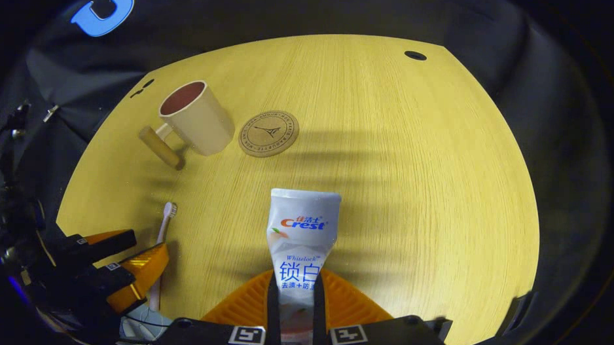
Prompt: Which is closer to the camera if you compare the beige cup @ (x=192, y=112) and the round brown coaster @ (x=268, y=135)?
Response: The beige cup

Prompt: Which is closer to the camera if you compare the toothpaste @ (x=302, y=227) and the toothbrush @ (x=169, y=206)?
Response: The toothpaste

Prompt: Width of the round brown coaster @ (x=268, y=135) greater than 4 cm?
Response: Yep

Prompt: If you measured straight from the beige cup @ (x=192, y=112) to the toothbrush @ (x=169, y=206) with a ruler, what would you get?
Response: About 0.145 m

